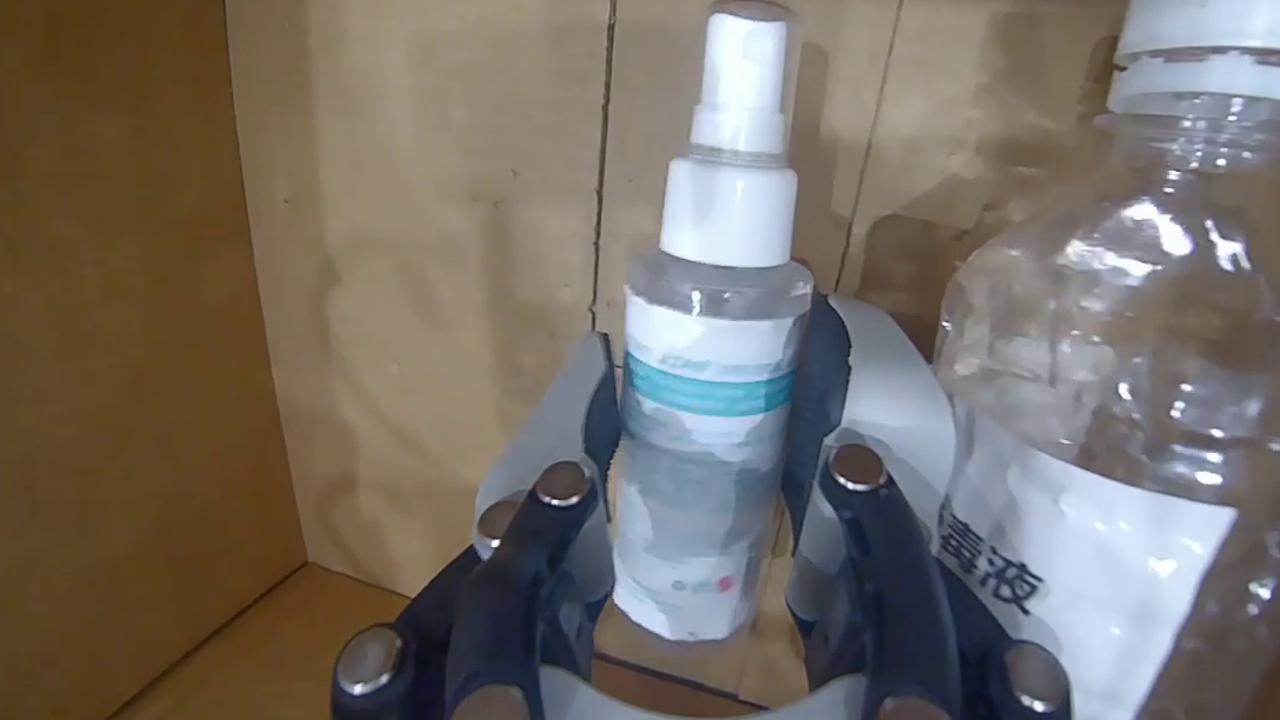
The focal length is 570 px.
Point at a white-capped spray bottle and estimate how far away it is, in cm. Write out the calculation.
Position in the image: (718, 305)
Edges: (627, 305), (801, 333)
Size in the image = sqrt((801 - 627)**2 + (333 - 305)**2) = 176 px
Physical size ~ 3.2 cm
Depth = focal length * physical size / size in the image = 570 * 3.2 / 176 = 10.4 cm
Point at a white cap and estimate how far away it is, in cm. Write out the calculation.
Position in the image: (739, 115)
Edges: (703, 72), (787, 79)
Size in the image = sqrt((787 - 703)**2 + (79 - 72)**2) = 84 px
Physical size ~ 1.3 cm
Depth = focal length * physical size / size in the image = 570 * 1.3 / 84 = 8.8 cm
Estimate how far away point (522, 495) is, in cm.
8.9
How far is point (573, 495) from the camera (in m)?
0.084
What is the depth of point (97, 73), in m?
0.140
